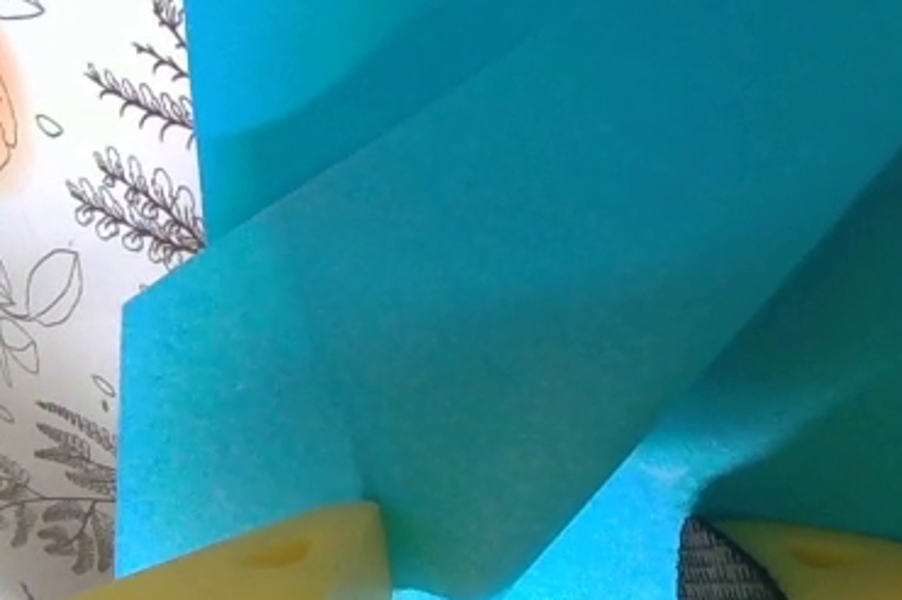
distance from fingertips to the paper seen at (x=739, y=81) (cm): 5.1
